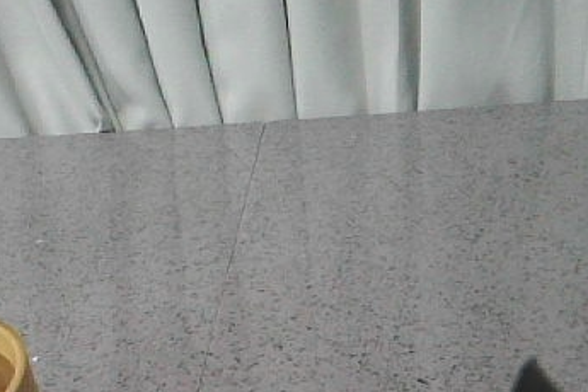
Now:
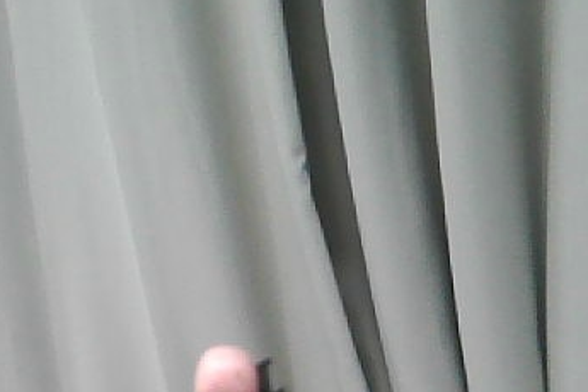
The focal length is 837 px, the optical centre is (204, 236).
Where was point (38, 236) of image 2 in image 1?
out of view
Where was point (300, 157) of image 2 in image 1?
out of view
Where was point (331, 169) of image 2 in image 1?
out of view
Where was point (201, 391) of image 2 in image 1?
moved
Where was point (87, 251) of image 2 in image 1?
out of view
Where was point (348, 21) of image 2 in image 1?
out of view
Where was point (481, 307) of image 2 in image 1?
out of view
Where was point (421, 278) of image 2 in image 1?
out of view
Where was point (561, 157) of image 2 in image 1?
out of view
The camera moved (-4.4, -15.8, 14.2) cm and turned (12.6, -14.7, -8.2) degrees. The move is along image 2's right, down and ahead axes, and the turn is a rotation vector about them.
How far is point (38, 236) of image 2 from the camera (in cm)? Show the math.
In image 1: out of view, so can't triangulate
Estimated depth ≈ 78.4 cm
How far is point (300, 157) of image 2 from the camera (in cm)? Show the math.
In image 1: out of view, so can't triangulate
Estimated depth ≈ 60.6 cm
